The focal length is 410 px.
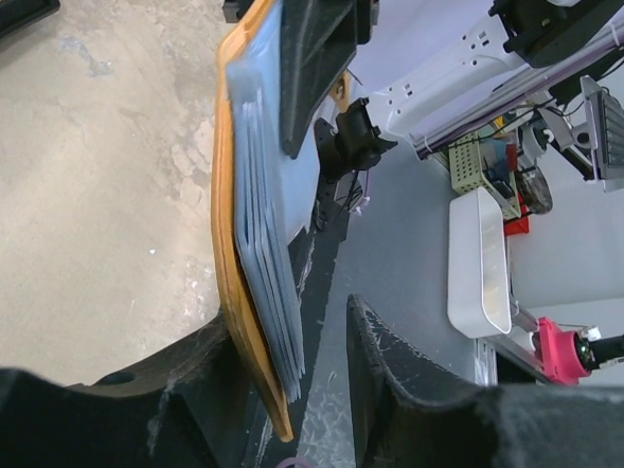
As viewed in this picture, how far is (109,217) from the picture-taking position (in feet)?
1.438

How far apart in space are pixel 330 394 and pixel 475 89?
0.678 metres

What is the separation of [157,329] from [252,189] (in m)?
0.373

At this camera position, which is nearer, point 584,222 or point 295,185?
point 295,185

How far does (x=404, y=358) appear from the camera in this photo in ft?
0.287

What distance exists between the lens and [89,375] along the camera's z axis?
377 mm

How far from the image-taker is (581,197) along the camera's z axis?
283.2 centimetres

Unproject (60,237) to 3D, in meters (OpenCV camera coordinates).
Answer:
(-0.241, 0.004, 0.401)

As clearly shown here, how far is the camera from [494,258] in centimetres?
87.5

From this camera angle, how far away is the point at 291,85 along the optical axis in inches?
6.17

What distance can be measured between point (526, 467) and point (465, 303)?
2.617 ft

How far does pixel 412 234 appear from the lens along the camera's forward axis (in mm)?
819

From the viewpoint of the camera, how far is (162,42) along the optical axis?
56.9cm

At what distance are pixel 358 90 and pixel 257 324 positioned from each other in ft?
2.762

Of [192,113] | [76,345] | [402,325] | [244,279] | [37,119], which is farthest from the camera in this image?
[402,325]

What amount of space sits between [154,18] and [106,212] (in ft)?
1.006

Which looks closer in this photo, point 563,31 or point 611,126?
point 563,31

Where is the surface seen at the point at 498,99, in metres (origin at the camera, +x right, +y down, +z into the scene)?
(0.388, -0.281, 0.840)

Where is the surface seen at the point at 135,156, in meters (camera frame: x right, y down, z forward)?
(-0.205, -0.090, 0.483)

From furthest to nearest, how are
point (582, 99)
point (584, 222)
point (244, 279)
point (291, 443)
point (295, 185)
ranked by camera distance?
point (584, 222) > point (582, 99) > point (291, 443) > point (295, 185) > point (244, 279)

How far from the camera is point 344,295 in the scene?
62.6 centimetres

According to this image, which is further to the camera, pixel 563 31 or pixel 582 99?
pixel 582 99

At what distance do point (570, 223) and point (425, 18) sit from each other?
2582 mm
